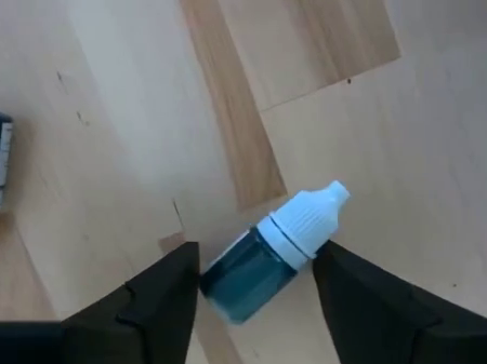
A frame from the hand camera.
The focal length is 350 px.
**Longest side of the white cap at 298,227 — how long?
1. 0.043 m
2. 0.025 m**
2

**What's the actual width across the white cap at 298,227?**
0.014 m.

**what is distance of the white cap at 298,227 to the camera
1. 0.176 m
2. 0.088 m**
2

